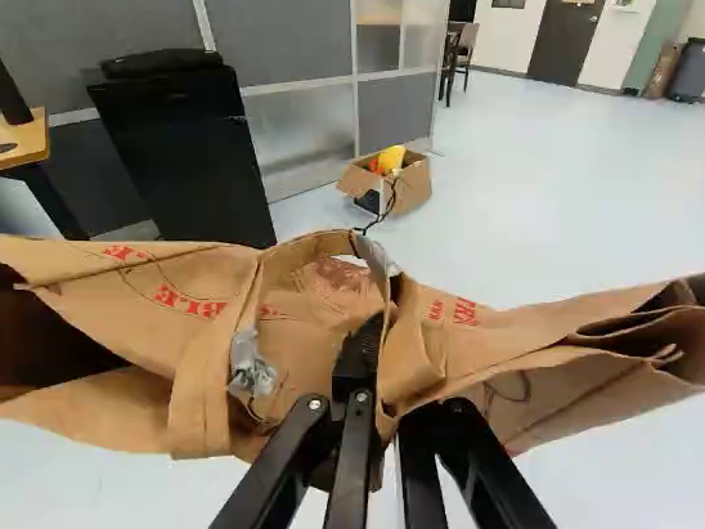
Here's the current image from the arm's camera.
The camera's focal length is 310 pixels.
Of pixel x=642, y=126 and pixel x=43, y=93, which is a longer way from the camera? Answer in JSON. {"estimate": "pixel x=642, y=126"}
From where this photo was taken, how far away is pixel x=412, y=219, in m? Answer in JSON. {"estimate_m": 1.85}
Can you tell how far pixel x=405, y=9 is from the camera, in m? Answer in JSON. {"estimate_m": 1.90}
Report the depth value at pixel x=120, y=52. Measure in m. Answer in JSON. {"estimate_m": 1.26}
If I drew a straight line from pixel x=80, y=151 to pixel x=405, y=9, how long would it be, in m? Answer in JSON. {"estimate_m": 1.90}
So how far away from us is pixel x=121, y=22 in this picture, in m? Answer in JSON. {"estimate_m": 1.23}
